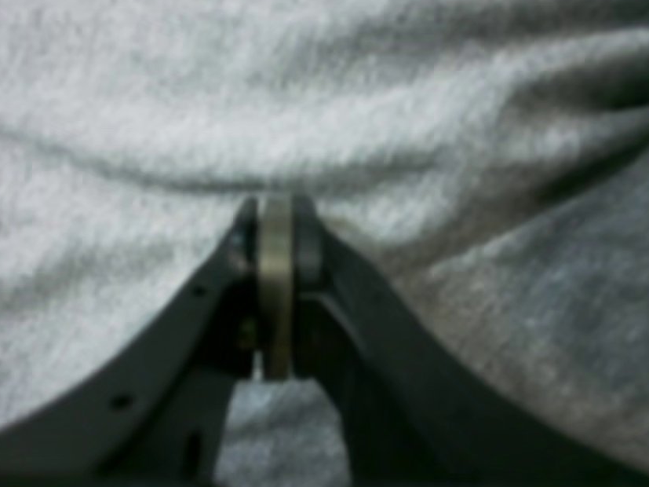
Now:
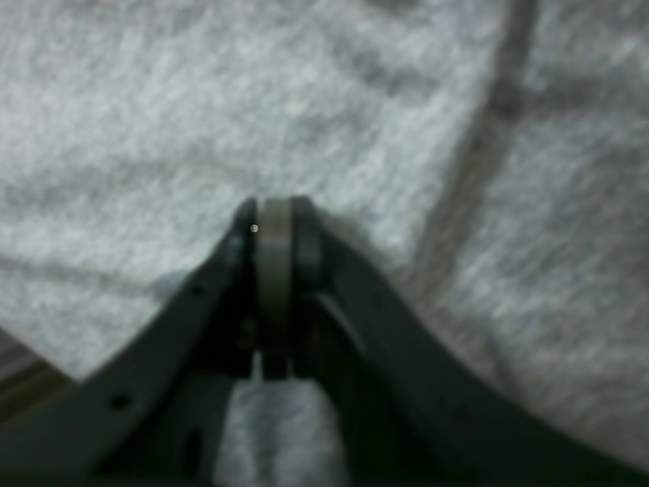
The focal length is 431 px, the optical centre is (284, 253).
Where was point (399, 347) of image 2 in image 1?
on the gripper
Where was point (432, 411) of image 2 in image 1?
on the gripper
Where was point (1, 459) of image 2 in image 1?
on the gripper
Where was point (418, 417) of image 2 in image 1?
on the gripper
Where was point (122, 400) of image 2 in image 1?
on the gripper
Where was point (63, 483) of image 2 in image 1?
on the gripper
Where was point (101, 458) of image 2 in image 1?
on the gripper
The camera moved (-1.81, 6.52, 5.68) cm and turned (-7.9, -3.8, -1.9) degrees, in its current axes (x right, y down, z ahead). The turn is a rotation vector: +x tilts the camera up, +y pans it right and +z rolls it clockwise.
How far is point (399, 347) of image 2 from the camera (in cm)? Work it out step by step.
Match in image 1: it moves with the camera, so can't triangulate
Estimated depth ≈ 6.8 cm
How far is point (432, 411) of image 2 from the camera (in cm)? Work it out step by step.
Match in image 1: it moves with the camera, so can't triangulate
Estimated depth ≈ 5.6 cm
